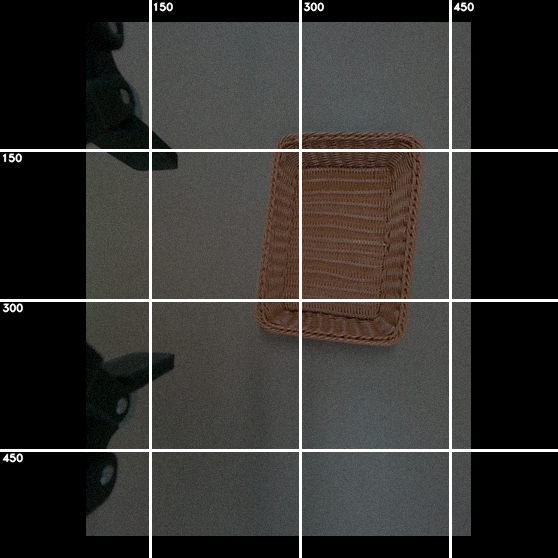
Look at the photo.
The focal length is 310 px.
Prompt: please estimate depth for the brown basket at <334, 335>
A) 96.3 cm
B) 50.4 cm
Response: B

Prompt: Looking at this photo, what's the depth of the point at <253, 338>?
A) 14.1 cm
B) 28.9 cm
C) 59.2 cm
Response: C

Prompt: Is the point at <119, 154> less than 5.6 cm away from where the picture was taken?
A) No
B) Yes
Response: A

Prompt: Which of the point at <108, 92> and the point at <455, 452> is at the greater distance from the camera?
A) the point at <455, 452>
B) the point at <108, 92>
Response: A

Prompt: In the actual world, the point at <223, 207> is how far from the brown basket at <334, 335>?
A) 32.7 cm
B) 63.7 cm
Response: A

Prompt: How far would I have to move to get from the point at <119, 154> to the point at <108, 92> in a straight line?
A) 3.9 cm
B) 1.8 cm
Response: A

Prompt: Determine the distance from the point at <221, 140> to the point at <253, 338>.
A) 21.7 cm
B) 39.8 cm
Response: B

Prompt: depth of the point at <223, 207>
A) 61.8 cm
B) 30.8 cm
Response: A

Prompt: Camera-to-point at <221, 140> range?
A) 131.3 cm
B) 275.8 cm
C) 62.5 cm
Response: C

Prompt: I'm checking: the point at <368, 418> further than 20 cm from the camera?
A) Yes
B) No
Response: A

